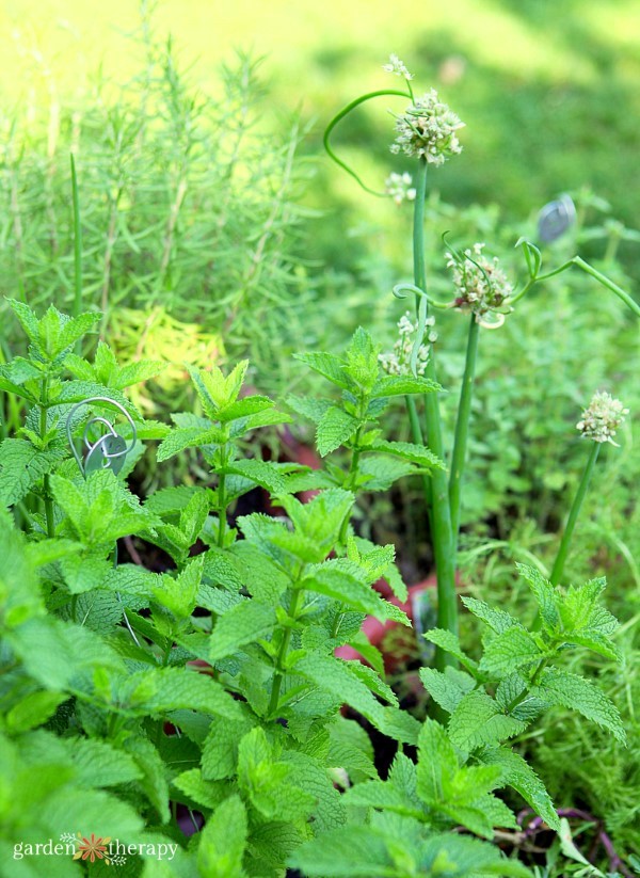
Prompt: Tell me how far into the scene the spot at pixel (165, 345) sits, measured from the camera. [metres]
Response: ~1.089 metres

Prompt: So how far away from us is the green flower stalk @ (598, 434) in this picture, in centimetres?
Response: ~88.7 centimetres

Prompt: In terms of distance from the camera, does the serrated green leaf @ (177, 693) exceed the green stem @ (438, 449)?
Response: nope

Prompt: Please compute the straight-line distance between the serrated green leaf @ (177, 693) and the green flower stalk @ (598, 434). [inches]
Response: ~13.3 inches

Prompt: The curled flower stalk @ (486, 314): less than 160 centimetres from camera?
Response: yep

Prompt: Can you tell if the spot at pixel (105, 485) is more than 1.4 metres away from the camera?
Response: nope

